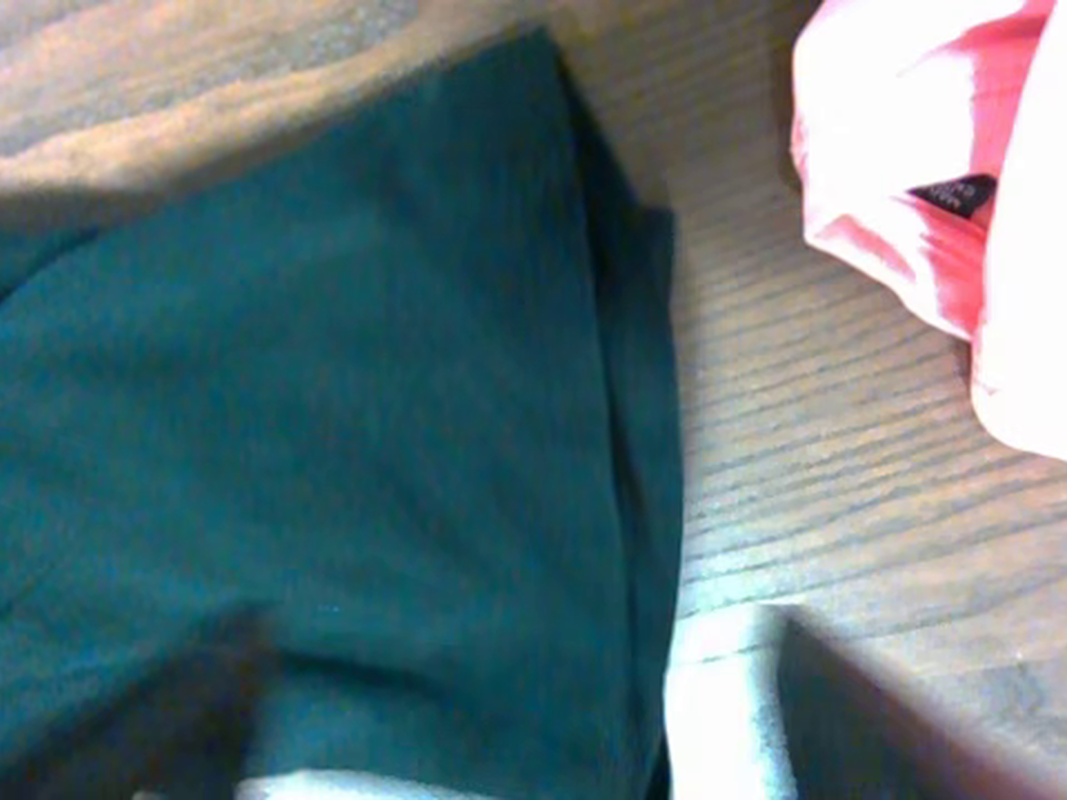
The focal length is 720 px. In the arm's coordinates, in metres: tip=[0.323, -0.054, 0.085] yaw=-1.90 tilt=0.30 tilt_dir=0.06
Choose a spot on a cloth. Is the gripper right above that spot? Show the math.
Cloth: at (298, 398)
Where the gripper would land: (562, 479)
Gap right in the image ≈ -0.071 m
Gap up in the image ≈ 0.019 m
Image right, in the arm's axes = (cos(yaw), sin(yaw)) = (cos(-1.90), sin(-1.90)) = (-0.323, -0.946)
Image up, in the arm's axes = (-sin(yaw), cos(yaw)) = (0.946, -0.323)
Move = gap right * image right + gap up * image up = -0.071 * (-0.323, -0.946) + 0.019 * (0.946, -0.323) = (0.041, 0.061) m
Goal = tip + move = (0.323, -0.054) + (0.041, 0.061) = (0.364, 0.007) m
Distance to move = sqrt(0.041^2 + 0.061^2) = 0.073 m
Lined up (within 0.02 m)? 0.073 >= 0.02, so no
